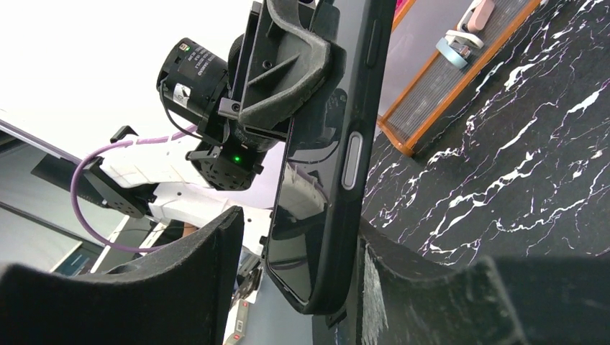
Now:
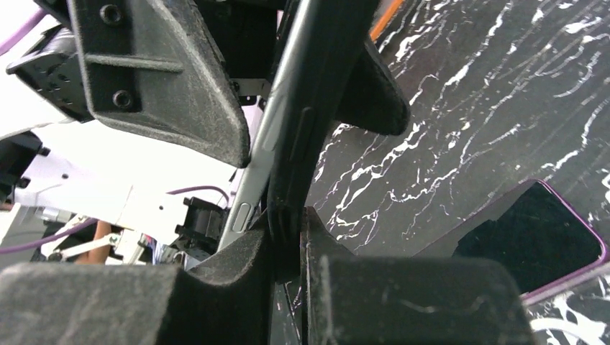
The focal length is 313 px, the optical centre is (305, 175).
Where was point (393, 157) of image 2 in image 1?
[499, 186]
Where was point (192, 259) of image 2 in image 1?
[268, 275]
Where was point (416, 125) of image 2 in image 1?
[529, 153]
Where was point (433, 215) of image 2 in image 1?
[552, 248]
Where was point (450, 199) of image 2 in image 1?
[576, 232]
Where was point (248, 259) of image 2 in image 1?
on the gripper
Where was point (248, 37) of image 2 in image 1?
moved
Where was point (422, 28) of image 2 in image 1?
[537, 57]
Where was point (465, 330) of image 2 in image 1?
on the gripper
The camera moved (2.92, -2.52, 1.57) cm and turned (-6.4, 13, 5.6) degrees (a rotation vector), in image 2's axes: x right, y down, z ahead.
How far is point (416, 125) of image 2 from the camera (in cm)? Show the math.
Same point in image 1: (529, 153)
Lens distortion: small
Corrected for the turn = (529, 153) rotated by (6.4, -13, -5.6) degrees = (434, 106)
Parallax in y = 106 - 125 = -19 px
Pixels from centre = 106 - 175 = -69 px
Depth = (focal length * move down - pixels from centre * move ahead) / parallax = (313 * (-2.52) - (-69) * 1.57) / (-19) = (-788.76 - (-108.33)) / (-19) = -680.43 / (-19) = 35.8 cm
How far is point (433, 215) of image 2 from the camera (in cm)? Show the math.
Same point in image 1: (552, 248)
Lens distortion: small
Corrected for the turn = (552, 248) rotated by (6.4, -13, -5.6) degrees = (454, 187)
Parallax in y = 187 - 215 = -28 px
Pixels from centre = 187 - 175 = 12 px
Depth = (focal length * move down - pixels from centre * move ahead) / parallax = (313 * (-2.52) - 12 * 1.57) / (-28) = (-788.76 - 18.84) / (-28) = -807.6 / (-28) = 28.8 cm
